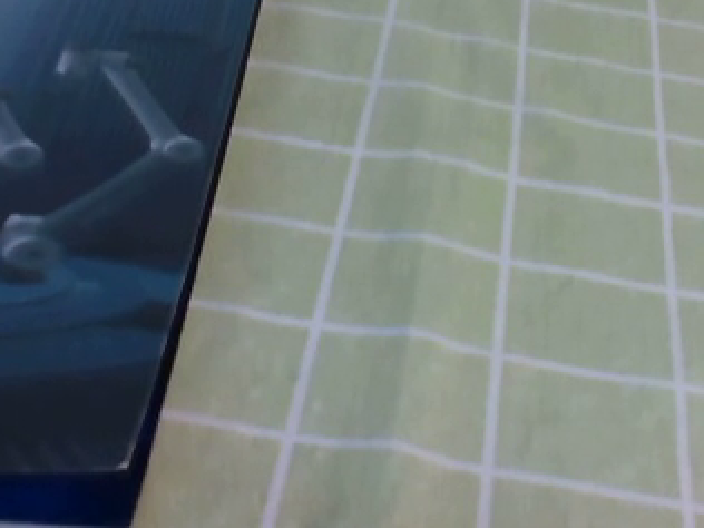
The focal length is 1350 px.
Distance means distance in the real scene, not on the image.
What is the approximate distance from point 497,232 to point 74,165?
0.118 m

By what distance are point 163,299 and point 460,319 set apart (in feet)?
0.257

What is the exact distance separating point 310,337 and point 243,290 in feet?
0.078

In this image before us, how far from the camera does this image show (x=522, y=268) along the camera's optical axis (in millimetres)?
375

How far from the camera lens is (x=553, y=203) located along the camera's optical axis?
0.400m

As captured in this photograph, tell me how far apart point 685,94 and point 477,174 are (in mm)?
96

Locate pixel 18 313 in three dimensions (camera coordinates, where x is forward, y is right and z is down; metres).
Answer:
(0.322, -0.077, 0.011)

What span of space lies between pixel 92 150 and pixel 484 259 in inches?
4.39

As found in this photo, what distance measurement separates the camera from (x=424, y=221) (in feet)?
1.265

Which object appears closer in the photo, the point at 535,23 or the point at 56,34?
the point at 56,34

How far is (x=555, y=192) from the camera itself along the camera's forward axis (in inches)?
15.94

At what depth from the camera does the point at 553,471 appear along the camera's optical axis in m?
0.317

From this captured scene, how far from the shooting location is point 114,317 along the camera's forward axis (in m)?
0.323

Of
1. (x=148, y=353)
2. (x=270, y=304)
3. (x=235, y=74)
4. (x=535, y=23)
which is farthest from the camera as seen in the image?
(x=535, y=23)

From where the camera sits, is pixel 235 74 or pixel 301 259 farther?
pixel 235 74

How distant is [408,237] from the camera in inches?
14.93

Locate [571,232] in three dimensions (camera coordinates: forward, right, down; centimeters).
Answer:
(39.0, 6.4, -0.9)

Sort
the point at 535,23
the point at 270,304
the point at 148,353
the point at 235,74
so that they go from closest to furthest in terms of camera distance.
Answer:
the point at 148,353 < the point at 270,304 < the point at 235,74 < the point at 535,23

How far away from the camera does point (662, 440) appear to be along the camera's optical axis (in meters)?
0.330

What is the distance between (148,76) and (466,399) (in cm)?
14.6

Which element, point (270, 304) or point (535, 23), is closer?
point (270, 304)

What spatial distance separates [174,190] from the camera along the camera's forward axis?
364 millimetres

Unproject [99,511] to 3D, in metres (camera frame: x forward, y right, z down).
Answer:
(0.288, -0.053, 0.052)
